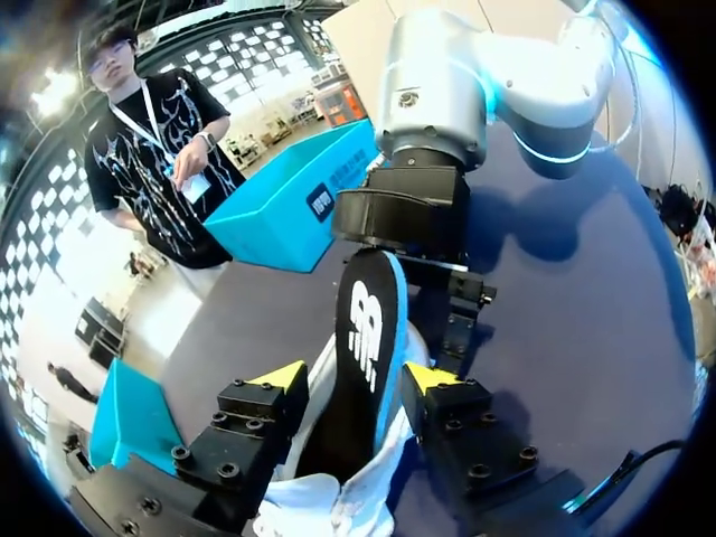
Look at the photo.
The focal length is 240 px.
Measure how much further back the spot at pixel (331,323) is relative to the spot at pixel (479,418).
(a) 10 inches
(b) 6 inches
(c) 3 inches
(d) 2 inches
a
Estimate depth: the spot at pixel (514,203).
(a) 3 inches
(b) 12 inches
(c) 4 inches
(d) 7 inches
b
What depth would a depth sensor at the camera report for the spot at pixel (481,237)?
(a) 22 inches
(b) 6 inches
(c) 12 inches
c
